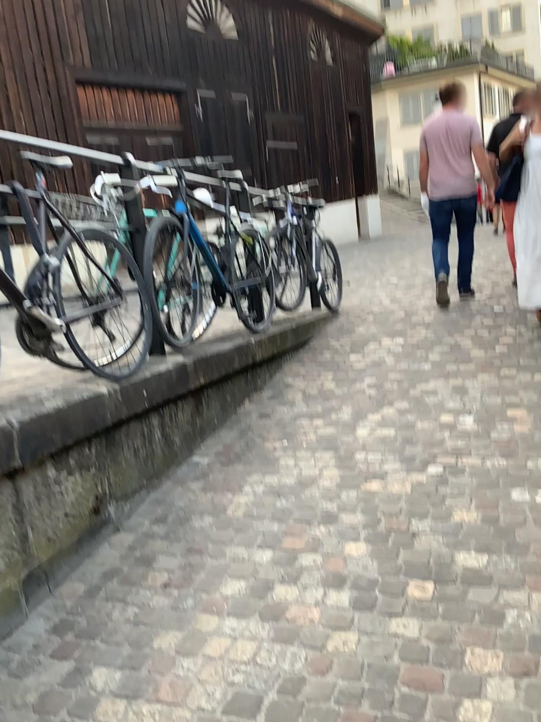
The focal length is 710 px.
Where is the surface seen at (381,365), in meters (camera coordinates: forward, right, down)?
(4.67, 0.74, 0.03)

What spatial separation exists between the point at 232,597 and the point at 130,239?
1.68 meters

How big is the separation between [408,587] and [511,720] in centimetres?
60

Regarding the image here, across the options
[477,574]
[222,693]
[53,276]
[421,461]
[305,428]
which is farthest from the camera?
[305,428]

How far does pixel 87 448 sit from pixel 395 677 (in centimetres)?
149

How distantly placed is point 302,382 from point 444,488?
1.73 meters

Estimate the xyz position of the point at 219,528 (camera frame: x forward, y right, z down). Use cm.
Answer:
(287, -21, 68)

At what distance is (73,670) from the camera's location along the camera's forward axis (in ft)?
7.11

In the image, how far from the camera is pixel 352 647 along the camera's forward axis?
2106 millimetres

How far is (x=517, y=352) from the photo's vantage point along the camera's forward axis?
462 centimetres

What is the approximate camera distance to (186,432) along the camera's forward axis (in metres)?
3.70

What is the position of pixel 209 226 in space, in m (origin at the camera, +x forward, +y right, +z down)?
(4.38, -0.38, -0.83)

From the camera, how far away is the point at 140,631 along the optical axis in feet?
7.58

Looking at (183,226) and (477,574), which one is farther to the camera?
(183,226)

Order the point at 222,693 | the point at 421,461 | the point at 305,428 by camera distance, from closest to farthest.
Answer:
the point at 222,693, the point at 421,461, the point at 305,428

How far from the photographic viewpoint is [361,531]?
2.71 meters

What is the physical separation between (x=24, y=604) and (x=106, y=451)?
2.31 ft

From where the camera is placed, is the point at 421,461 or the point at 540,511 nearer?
the point at 540,511

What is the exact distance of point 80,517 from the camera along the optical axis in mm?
2813

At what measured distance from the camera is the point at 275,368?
16.0 feet

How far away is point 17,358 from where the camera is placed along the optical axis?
3.58 m

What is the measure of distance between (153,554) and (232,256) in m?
2.53
